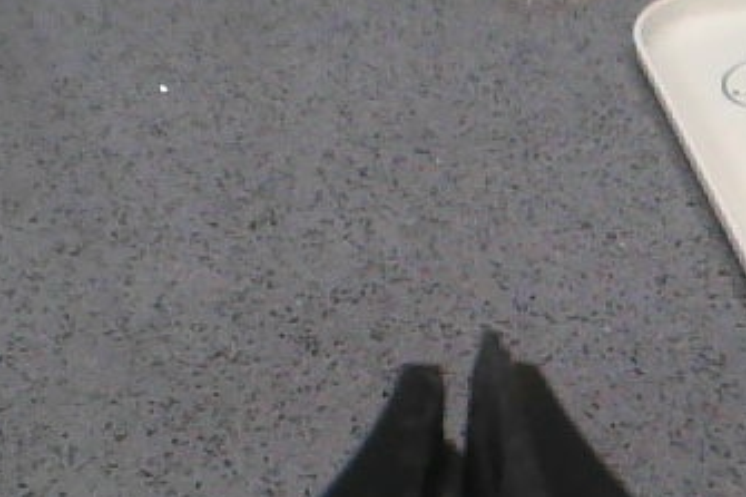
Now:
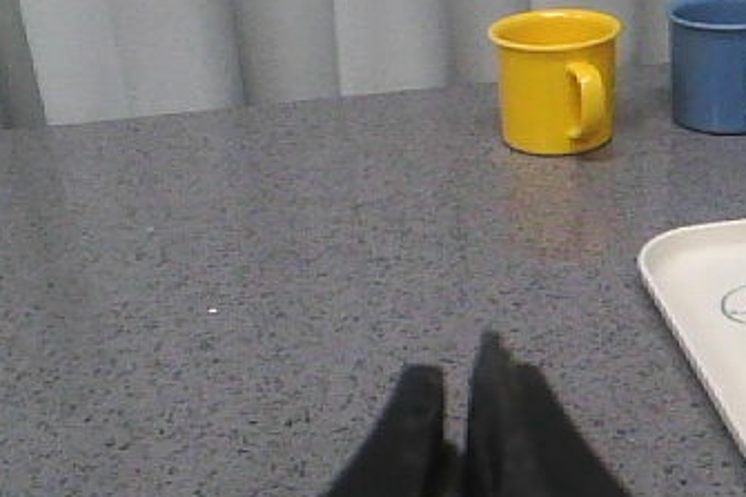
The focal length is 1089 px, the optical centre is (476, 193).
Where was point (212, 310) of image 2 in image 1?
[163, 89]
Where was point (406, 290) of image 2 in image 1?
[376, 63]
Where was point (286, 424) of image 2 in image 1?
[249, 226]
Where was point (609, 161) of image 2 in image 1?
out of view
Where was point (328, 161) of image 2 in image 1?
out of view
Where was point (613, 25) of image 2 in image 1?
out of view
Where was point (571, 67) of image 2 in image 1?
out of view
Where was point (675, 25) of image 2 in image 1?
out of view
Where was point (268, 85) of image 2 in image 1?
out of view
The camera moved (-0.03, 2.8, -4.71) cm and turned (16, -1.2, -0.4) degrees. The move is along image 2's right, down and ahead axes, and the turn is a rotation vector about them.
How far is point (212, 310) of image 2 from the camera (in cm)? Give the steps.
In image 1: (163, 89)
Lens distortion: small
Without the rotation = (163, 89) rotated by (-16, 1.2, 0.4) degrees = (184, 393)
Disparity in y = 393 - 310 = 83 px
Pixels from centre = 393 - 193 = 200 px
Depth = (focal length * move down - pixels from centre * move ahead) / disparity = (1089 * 2.8 - 200 * (-4.71)) / 83 = (3049.2 - (-942)) / 83 = 3991.2 / 83 = 48.1 cm
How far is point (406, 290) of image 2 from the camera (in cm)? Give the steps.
In image 1: (376, 63)
Lens distortion: small
Without the rotation = (376, 63) rotated by (-16, 1.2, 0.4) degrees = (398, 369)
Disparity in y = 369 - 290 = 79 px
Pixels from centre = 369 - 193 = 176 px
Depth = (focal length * move down - pixels from centre * move ahead) / disparity = (1089 * 2.8 - 176 * (-4.71)) / 79 = (3049.2 - (-828.96)) / 79 = 3878.16 / 79 = 49.1 cm
